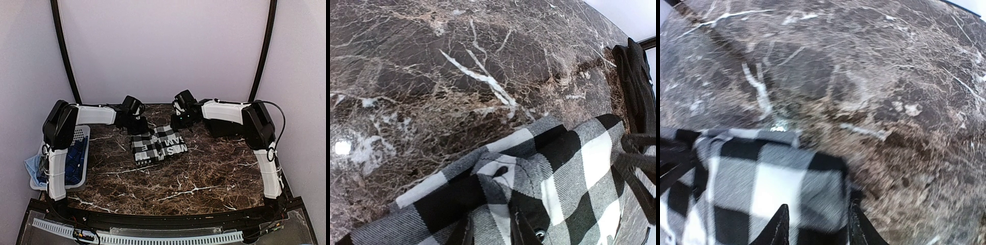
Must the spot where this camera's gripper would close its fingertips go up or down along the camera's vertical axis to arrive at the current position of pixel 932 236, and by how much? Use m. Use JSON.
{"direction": "down", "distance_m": 0.054}

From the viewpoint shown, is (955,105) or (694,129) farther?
(694,129)

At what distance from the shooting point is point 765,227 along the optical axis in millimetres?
66

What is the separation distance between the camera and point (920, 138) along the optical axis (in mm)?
136

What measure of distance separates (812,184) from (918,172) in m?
0.093

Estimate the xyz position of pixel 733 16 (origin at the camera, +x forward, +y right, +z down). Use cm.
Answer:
(22.2, -13.7, -17.0)

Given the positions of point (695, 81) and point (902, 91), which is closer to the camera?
point (902, 91)

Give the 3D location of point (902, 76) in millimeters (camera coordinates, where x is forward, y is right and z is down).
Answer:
(150, 81, -44)

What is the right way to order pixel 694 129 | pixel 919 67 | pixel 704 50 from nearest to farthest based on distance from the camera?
pixel 919 67 < pixel 694 129 < pixel 704 50

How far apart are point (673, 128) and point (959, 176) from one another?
37.0 centimetres

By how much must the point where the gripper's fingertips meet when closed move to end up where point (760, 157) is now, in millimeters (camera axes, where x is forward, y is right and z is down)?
(31, -44, -26)

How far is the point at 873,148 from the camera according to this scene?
0.474 ft

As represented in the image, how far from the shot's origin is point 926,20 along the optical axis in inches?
6.06

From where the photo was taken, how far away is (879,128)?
0.146m

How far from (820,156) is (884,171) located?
2.33 inches

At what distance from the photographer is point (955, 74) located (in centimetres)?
13.7

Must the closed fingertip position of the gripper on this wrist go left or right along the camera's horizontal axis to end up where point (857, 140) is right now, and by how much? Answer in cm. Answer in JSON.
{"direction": "right", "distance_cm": 3.3}

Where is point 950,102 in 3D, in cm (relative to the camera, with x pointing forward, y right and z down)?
(13.5, 12.7, -2.0)

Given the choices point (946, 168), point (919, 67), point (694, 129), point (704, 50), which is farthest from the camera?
point (704, 50)

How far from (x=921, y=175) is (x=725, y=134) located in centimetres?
18.5

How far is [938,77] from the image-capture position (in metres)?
0.141

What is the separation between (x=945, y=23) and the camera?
0.148 meters

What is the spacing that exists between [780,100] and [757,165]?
2.92 inches

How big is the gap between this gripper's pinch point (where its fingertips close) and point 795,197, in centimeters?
2.4

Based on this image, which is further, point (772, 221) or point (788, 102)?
point (788, 102)

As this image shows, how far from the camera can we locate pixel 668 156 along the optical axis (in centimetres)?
10.9

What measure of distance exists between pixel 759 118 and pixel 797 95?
46mm
